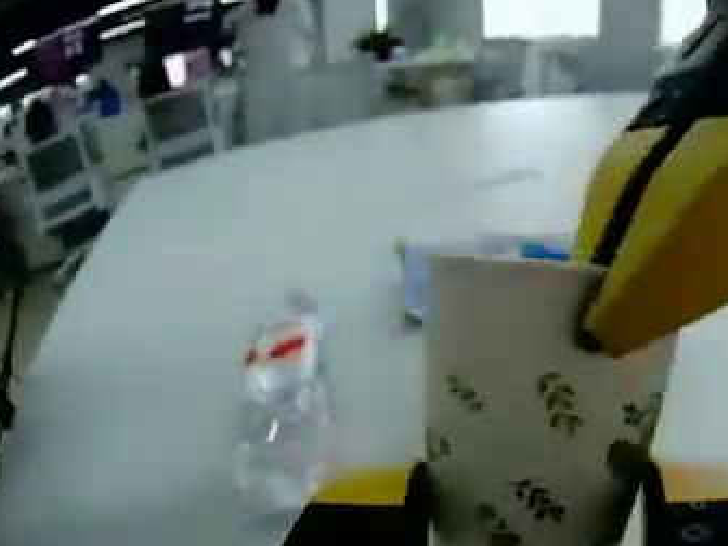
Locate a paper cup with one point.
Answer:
(540,427)

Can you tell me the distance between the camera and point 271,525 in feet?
0.755

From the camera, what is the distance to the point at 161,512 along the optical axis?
0.806 ft

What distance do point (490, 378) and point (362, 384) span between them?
0.243 metres

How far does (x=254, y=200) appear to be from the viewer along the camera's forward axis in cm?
71.3

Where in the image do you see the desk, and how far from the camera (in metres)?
(172,360), 0.383 metres

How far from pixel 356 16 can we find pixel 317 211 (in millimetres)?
5374

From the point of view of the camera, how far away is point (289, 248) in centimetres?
53.6

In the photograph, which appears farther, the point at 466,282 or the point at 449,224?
the point at 449,224

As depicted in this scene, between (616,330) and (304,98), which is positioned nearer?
(616,330)

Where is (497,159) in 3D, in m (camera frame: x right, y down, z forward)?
(0.212, -0.187, 0.714)

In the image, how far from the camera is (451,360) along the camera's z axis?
3.49 inches

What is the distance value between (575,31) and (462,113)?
275.1 centimetres

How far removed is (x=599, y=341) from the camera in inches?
2.90

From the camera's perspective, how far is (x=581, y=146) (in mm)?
741

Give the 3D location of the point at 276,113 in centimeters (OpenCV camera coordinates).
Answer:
(-31.0, -49.9, 142.3)

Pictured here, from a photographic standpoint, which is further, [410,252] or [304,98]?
[304,98]

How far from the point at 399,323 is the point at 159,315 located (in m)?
0.264

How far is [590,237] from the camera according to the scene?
0.287 feet
